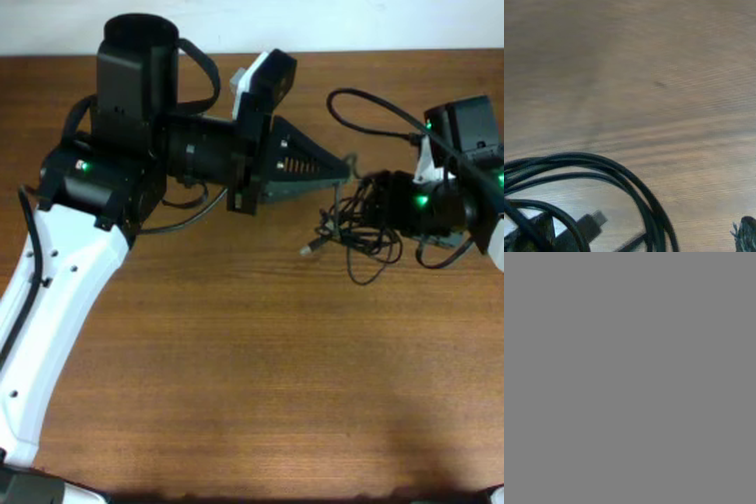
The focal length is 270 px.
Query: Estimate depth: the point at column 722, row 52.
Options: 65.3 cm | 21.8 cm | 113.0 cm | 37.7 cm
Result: 21.8 cm
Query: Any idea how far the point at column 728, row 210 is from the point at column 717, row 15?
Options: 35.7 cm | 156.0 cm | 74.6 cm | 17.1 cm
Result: 17.1 cm
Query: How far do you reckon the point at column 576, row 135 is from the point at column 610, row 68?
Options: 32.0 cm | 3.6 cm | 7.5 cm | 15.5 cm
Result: 7.5 cm
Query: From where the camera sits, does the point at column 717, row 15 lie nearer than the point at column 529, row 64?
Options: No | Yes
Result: Yes
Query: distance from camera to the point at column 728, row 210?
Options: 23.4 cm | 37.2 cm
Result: 23.4 cm
